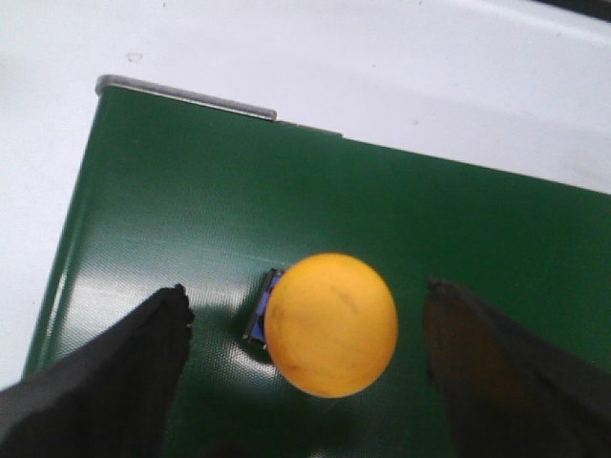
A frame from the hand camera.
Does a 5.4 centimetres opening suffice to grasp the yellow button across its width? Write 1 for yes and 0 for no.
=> 1
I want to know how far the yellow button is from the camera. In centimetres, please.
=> 13.5 centimetres.
